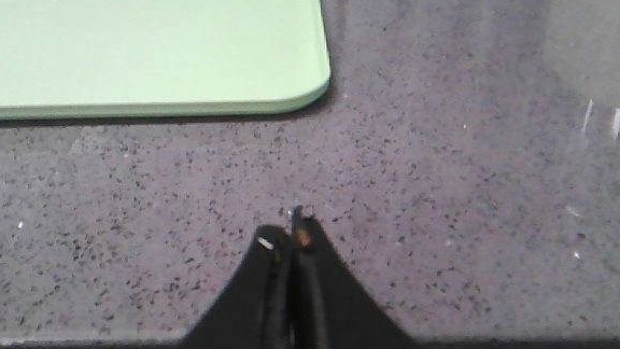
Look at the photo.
the tray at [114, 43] lateral offset from jaws: Left 4.9 inches
the tray approach depth from the fingertips: 11.1 inches
